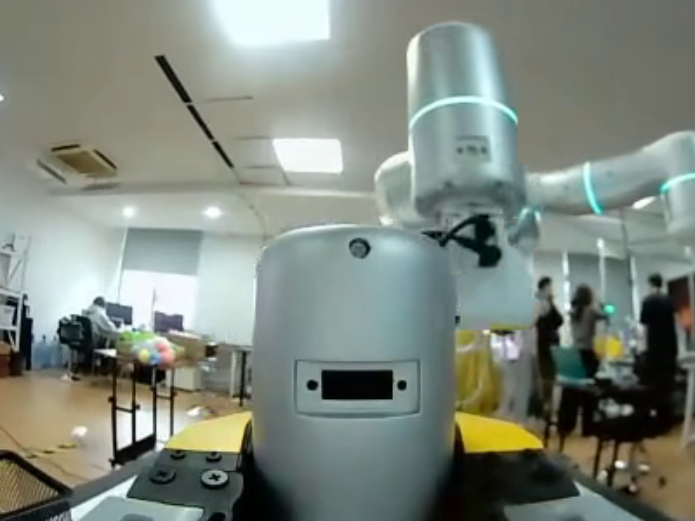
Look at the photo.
Comparing the point at x=198, y=44 and the point at x=162, y=299, the more distant object is the point at x=162, y=299.
From the viewpoint of this photo, the point at x=582, y=447 is 7.4 ft away.
The 3D distance between the point at x=162, y=299 and the point at x=155, y=250 comes to 2.5 ft.
In this photo, of the point at x=155, y=250 and the point at x=49, y=283, the one closer to the camera is the point at x=49, y=283.
